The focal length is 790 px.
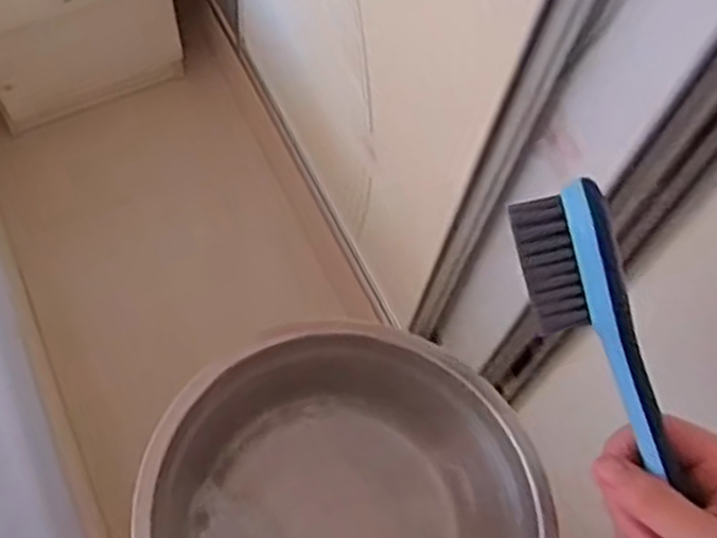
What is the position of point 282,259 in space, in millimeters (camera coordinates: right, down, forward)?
(-176, -21, 1731)

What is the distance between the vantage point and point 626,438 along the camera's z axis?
14.89 inches

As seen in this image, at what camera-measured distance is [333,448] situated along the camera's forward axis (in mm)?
509

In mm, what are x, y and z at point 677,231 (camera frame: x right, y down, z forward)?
(229, -27, 616)

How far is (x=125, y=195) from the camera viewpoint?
5.618ft

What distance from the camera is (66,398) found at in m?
1.488

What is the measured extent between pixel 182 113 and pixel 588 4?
1.279 m

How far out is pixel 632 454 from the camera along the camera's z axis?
37.4 centimetres

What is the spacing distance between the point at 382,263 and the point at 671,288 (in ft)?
2.215

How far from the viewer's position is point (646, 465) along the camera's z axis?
370 mm

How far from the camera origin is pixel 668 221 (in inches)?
24.39

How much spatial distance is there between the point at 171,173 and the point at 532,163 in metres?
1.085

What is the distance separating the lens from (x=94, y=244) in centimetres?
166.7

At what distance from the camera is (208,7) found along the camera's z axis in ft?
5.658

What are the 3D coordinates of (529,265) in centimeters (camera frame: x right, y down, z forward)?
(7.0, -0.1, 34.5)

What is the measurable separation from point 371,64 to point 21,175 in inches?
38.64
